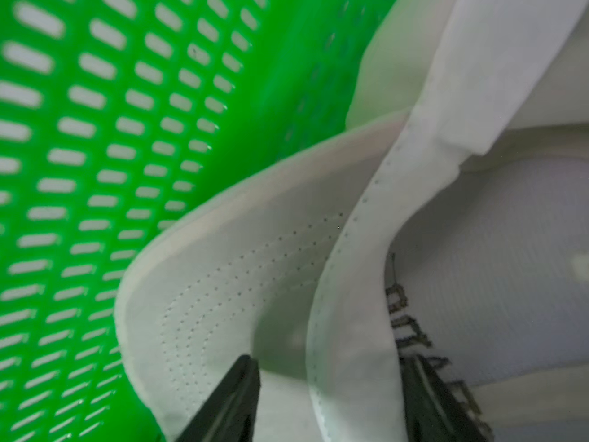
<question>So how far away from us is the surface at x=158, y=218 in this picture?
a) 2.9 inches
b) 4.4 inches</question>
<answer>b</answer>
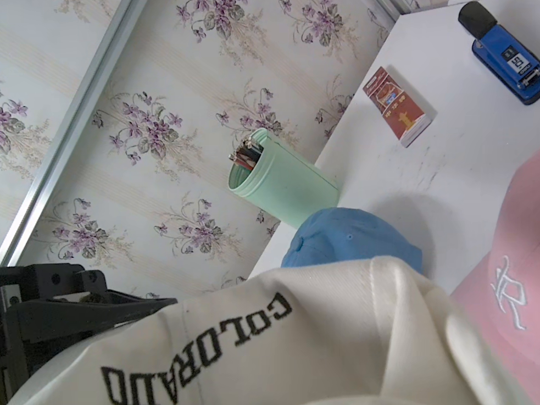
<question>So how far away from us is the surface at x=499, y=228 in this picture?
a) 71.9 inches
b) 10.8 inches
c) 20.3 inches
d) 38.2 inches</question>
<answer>b</answer>
